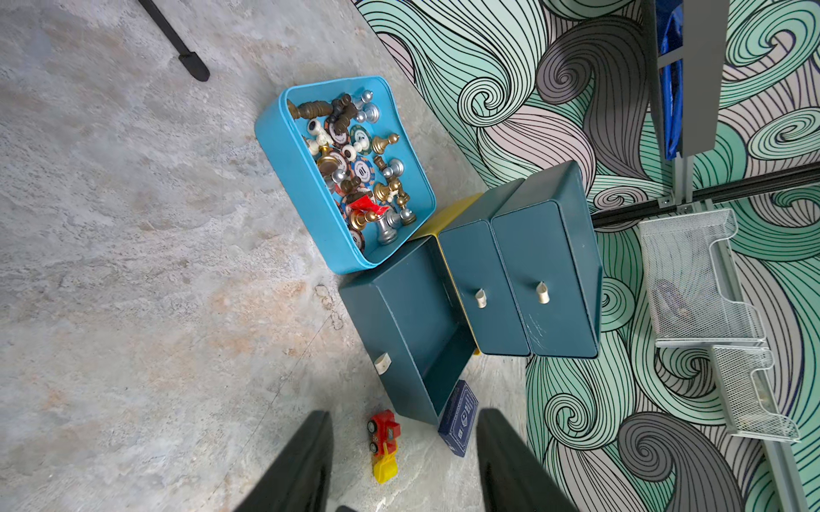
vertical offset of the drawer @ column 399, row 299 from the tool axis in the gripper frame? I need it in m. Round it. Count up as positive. -0.15
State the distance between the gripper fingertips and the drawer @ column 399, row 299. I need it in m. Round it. 0.32
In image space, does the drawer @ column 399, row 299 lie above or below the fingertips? above
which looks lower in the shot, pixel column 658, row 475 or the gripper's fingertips pixel column 658, row 475
